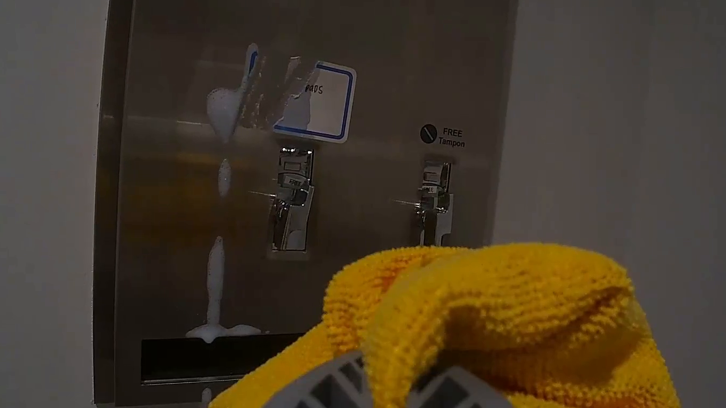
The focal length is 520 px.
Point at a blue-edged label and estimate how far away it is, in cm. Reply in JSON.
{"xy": [322, 102], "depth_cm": 40.0}
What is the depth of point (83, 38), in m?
0.36
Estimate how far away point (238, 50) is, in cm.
36.9
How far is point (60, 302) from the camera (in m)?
0.38
